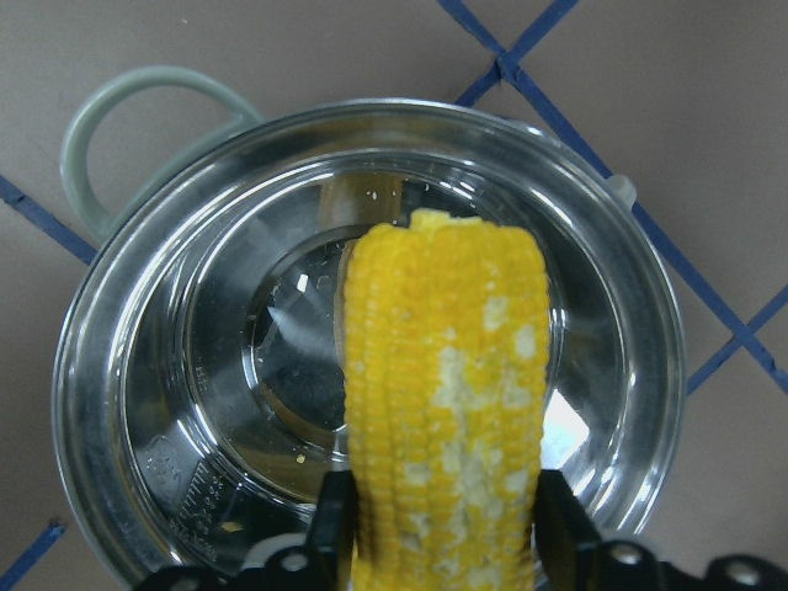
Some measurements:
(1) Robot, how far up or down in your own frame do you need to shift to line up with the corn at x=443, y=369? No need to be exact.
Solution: Up by 4 cm
